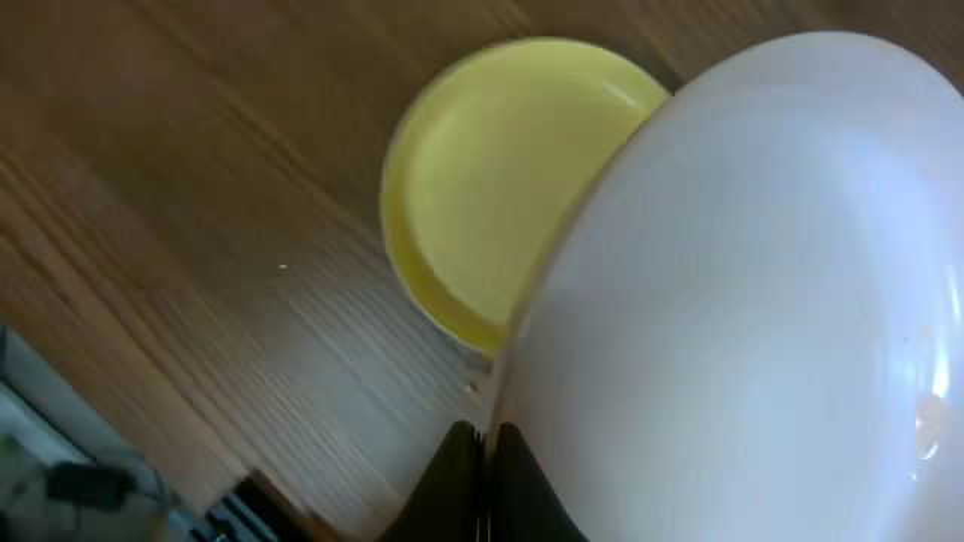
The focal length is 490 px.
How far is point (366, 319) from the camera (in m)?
0.334
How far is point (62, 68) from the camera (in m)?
0.328
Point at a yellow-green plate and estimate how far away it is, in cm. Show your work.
Position in the image: (514, 128)
Edges: (410, 294), (578, 42)
Apparent span = √((578 − 410)² + (294 − 42)²) = 303 px
Real span ≈ 17.2 cm
Distance = focal length × real span / apparent span = 490 × 17.2 / 303 = 27.8 cm
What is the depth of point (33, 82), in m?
0.331
